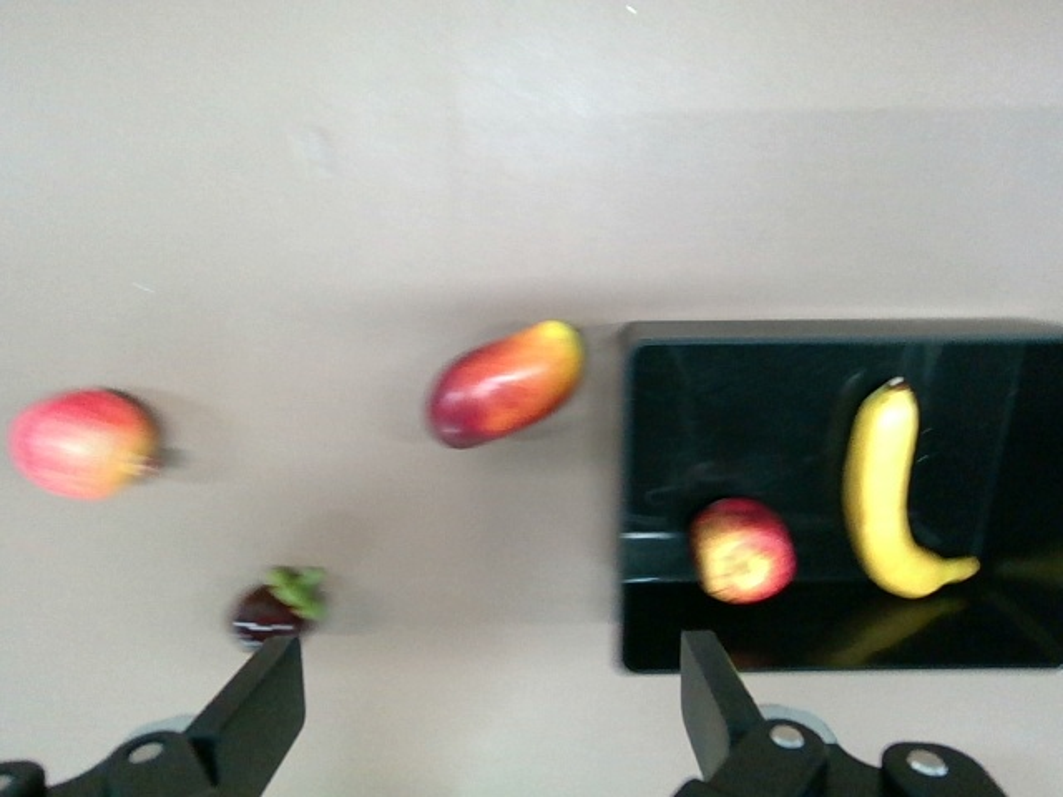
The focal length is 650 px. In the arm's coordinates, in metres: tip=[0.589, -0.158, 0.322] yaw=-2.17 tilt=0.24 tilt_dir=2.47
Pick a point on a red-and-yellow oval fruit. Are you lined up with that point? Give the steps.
Red-and-yellow oval fruit: pixel (500, 389)
Spot straight below the gripper: (527, 363)
Gap right in the image ≈ -0.017 m
Gap up in the image ≈ -0.015 m
Image right, in the arm's axes = (cos(yaw), sin(yaw)) = (cos(-2.17), sin(-2.17)) = (-0.564, -0.826)
Image up, in the arm's axes = (-sin(yaw), cos(yaw)) = (0.826, -0.564)
Move = gap right × image right + gap up × image up = -0.017 × (-0.564, -0.826) + (-0.015) × (0.826, -0.564) = (-0.003, 0.023) m
Target = tip + move = (0.589, -0.158) + (-0.003, 0.023) = (0.586, -0.135) m
Length of the move = √((-0.003)² + 0.023²) = 0.023 m
Lined up (within 0.02 m)? 0.023 ≥ 0.02, so no
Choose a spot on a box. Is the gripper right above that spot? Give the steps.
Box: pixel (739, 407)
Spot straight below the gripper: (527, 363)
Gap right in the image ≈ 0.160 m
Gap up in the image ≈ -0.051 m
Image right, in the arm's axes = (cos(yaw), sin(yaw)) = (cos(-2.17), sin(-2.17)) = (-0.564, -0.826)
Image up, in the arm's axes = (-sin(yaw), cos(yaw)) = (0.826, -0.564)
Move = gap right × image right + gap up × image up = 0.160 × (-0.564, -0.826) + (-0.051) × (0.826, -0.564) = (-0.132, -0.103) m
Target = tip + move = (0.589, -0.158) + (-0.132, -0.103) = (0.457, -0.261) m
Length of the move = √((-0.132)² + (-0.103)²) = 0.167 m
Lined up (within 0.02 m)? 0.167 ≥ 0.02, so no
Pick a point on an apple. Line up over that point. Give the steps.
Apple: pixel (739, 540)
Spot straight below the gripper: (527, 363)
Gap right in the image ≈ 0.150 m
Gap up in the image ≈ -0.130 m
Image right, in the arm's axes = (cos(yaw), sin(yaw)) = (cos(-2.17), sin(-2.17)) = (-0.564, -0.826)
Image up, in the arm's axes = (-sin(yaw), cos(yaw)) = (0.826, -0.564)
Move = gap right × image right + gap up × image up = 0.150 × (-0.564, -0.826) + (-0.130) × (0.826, -0.564) = (-0.192, -0.051) m
Target = tip + move = (0.589, -0.158) + (-0.192, -0.051) = (0.397, -0.209) m
Length of the move = √((-0.192)² + (-0.051)²) = 0.199 m
Lined up to begin with (within 0.02 m)? 0.199 ≥ 0.02, so no
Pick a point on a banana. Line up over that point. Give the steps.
Banana: pixel (909, 572)
Spot straight below the gripper: (527, 363)
Gap right in the image ≈ 0.291 m
Gap up in the image ≈ -0.174 m
Image right, in the arm's axes = (cos(yaw), sin(yaw)) = (cos(-2.17), sin(-2.17)) = (-0.564, -0.826)
Image up, in the arm's axes = (-sin(yaw), cos(yaw)) = (0.826, -0.564)
Move = gap right × image right + gap up × image up = 0.291 × (-0.564, -0.826) + (-0.174) × (0.826, -0.564) = (-0.308, -0.142) m
Target = tip + move = (0.589, -0.158) + (-0.308, -0.142) = (0.281, -0.300) m
Length of the move = √((-0.308)² + (-0.142)²) = 0.339 m
Lined up to begin with (within 0.02 m)? 0.339 ≥ 0.02, so no
